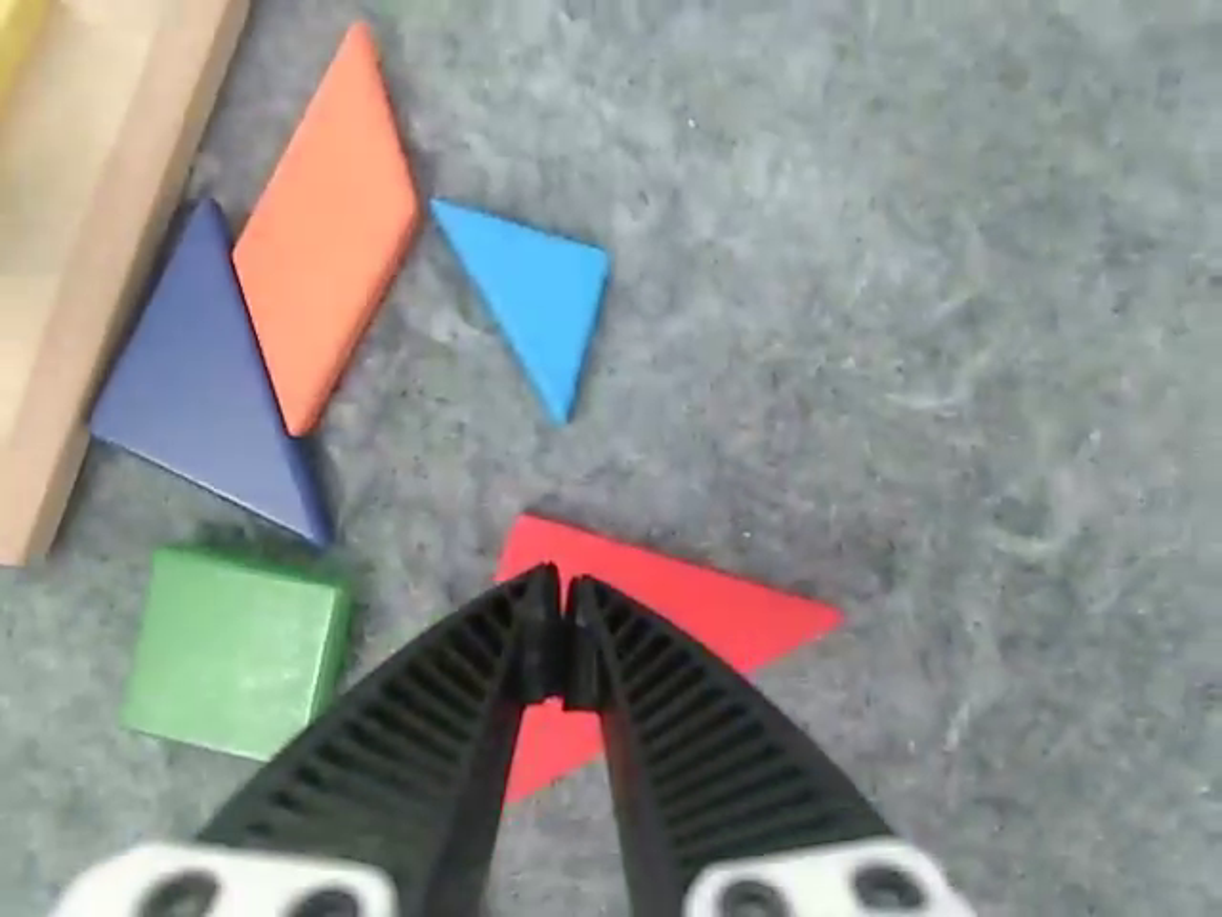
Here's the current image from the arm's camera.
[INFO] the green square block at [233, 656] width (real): 1.4 inches
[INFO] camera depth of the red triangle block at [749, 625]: 6.7 inches
